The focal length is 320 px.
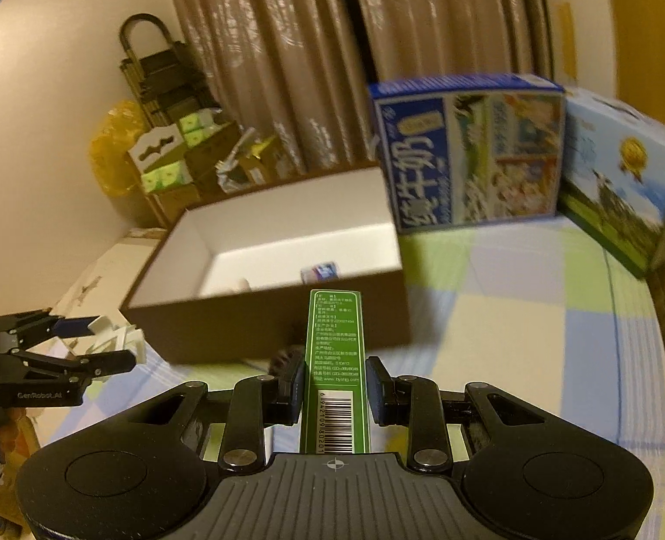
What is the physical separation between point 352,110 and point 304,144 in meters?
0.423

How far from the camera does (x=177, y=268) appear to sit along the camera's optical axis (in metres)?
0.478

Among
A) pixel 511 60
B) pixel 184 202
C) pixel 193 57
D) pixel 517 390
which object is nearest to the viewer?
pixel 517 390

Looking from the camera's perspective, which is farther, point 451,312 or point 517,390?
point 451,312

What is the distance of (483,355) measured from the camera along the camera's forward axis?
0.318 meters

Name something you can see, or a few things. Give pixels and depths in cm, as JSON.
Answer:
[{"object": "checked worktop", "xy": [531, 324], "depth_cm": 32.7}, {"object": "green medicine carton", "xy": [335, 368], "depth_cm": 12.8}]

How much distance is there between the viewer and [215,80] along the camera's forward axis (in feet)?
5.472

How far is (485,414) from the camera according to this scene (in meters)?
0.069

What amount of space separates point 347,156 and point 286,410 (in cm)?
167.4

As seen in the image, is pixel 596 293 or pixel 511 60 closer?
pixel 596 293

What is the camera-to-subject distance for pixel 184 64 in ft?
5.213

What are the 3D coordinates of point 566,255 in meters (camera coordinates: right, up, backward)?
(0.343, 0.026, -0.387)

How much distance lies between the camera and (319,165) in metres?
1.829

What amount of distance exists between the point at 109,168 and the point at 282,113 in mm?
966

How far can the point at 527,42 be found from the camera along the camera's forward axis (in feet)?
2.684

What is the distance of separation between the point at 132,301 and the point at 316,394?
35.6cm

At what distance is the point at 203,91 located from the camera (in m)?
1.737

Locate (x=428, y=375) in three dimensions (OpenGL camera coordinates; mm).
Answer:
(101, -111, -320)
